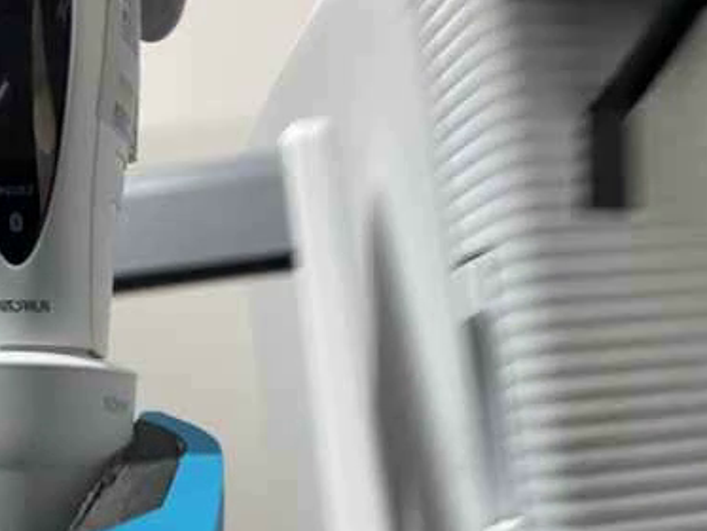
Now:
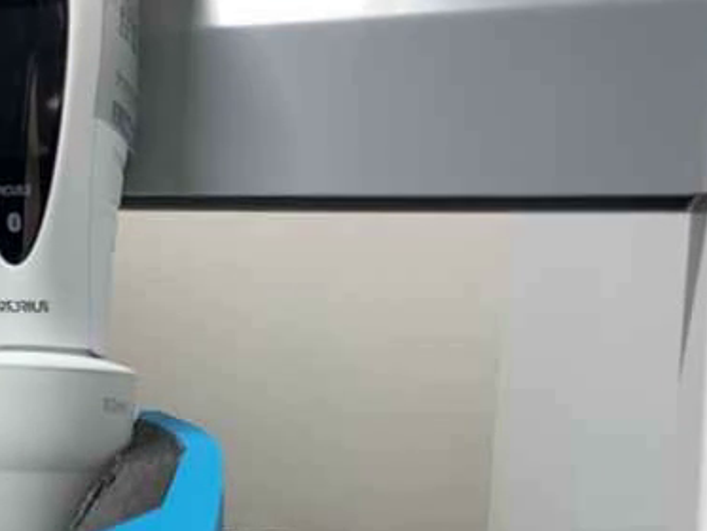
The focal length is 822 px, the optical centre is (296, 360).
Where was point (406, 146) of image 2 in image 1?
[160, 246]
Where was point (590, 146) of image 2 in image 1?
[250, 237]
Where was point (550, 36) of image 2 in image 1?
[224, 191]
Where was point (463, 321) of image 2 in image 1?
[257, 509]
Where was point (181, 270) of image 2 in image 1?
out of view
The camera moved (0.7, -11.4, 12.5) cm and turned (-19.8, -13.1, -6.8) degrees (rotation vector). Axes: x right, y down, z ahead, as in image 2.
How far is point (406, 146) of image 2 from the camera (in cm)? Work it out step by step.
Match in image 1: (160, 246)
Lens distortion: small
Without the rotation = (160, 246) rotated by (19.8, 13.1, 6.8) degrees = (380, -75)
Shift in y = -75 - 146 = -221 px
Pixels from centre = -75 - 360 = -435 px
Depth = (focal length * move down - pixels from centre * move ahead) / shift = (822 * (-11.4) - (-435) * 12.5) / (-221) = (-9370.8 - (-5437.5)) / (-221) = -3933.3 / (-221) = 17.8 cm
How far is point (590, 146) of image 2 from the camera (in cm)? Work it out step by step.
Match in image 1: (250, 237)
Lens distortion: small
Without the rotation = (250, 237) rotated by (19.8, 13.1, 6.8) degrees = (483, -82)
Shift in y = -82 - 146 = -228 px
Pixels from centre = -82 - 360 = -442 px
Depth = (focal length * move down - pixels from centre * move ahead) / shift = (822 * (-11.4) - (-442) * 12.5) / (-228) = (-9370.8 - (-5525)) / (-228) = -3845.8 / (-228) = 16.9 cm
